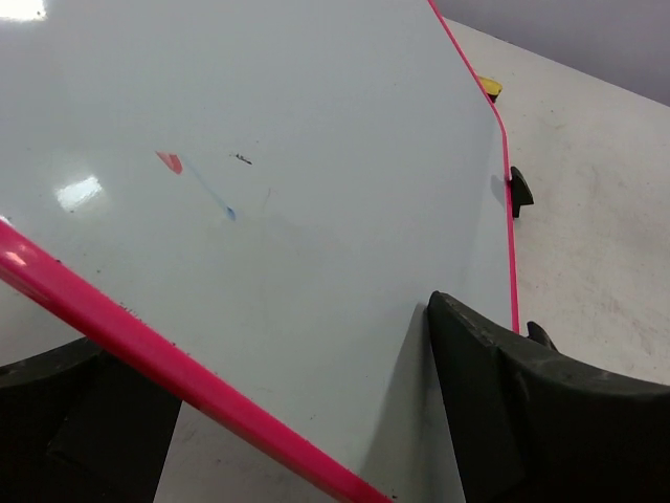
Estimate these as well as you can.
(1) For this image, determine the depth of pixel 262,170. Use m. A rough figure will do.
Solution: 0.11
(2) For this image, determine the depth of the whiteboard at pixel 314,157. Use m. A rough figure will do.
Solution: 0.13
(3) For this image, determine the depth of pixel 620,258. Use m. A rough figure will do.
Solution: 0.31
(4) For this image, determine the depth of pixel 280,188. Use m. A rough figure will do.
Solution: 0.12
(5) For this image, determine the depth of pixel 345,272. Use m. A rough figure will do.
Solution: 0.12
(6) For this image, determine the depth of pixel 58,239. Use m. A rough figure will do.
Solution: 0.07
